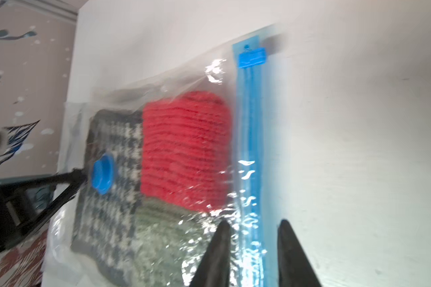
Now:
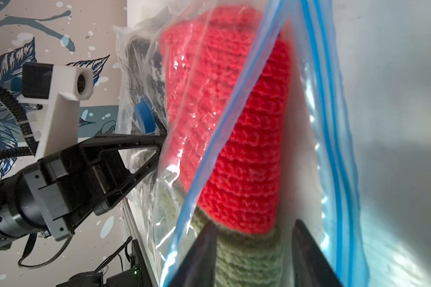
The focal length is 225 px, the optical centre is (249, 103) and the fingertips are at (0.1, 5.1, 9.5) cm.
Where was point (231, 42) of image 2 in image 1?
[208, 114]
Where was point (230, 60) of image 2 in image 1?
[207, 127]
